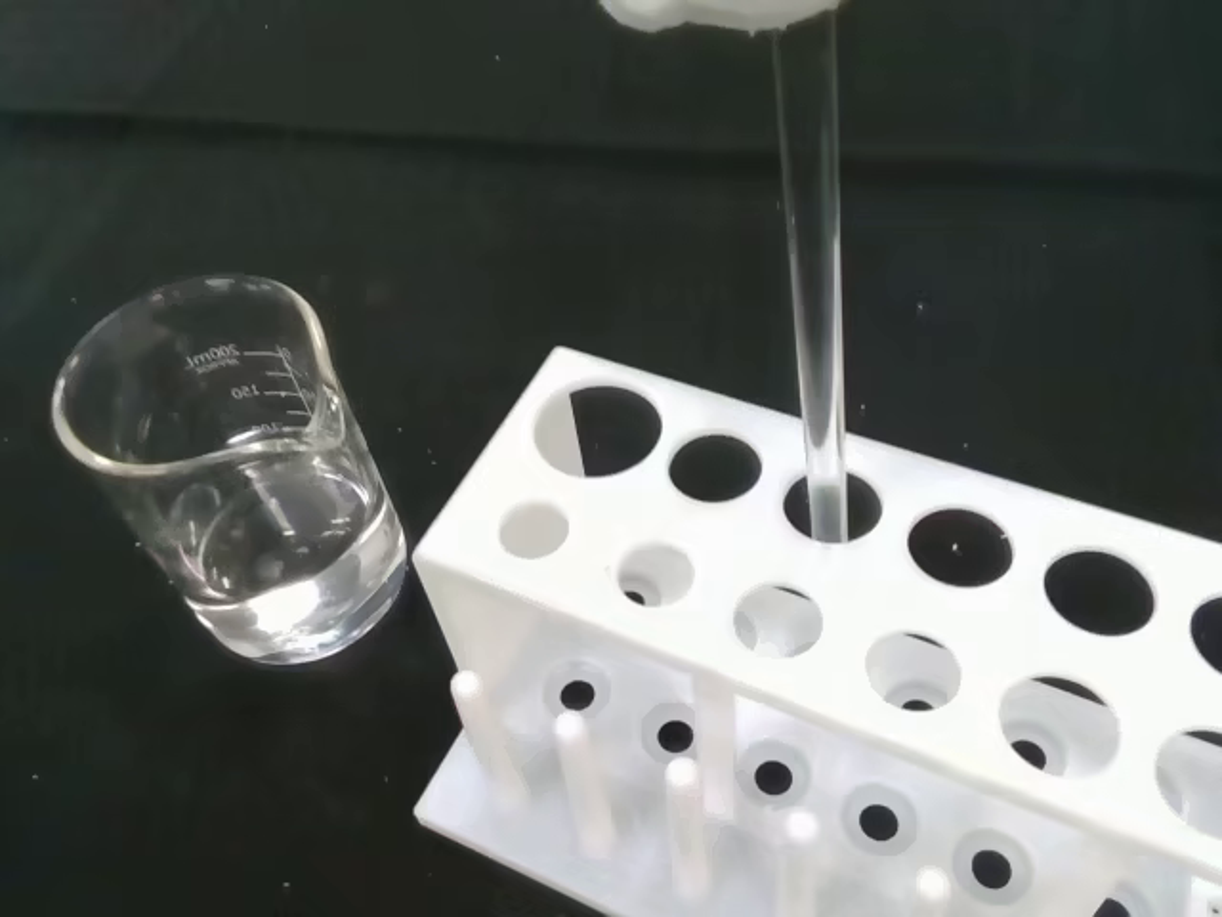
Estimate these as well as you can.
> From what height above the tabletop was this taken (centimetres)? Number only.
30.5
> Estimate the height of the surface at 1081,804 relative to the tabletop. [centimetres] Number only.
8.9
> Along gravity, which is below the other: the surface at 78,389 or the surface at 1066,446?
surface at 1066,446
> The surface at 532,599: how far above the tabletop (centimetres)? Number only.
9.0
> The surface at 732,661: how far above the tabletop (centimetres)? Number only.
9.0
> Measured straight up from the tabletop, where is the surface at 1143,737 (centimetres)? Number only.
9.0
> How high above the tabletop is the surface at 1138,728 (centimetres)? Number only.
9.0
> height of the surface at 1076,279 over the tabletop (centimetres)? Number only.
0.0
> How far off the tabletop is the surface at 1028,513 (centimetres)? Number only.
9.0
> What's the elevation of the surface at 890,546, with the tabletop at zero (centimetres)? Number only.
9.0
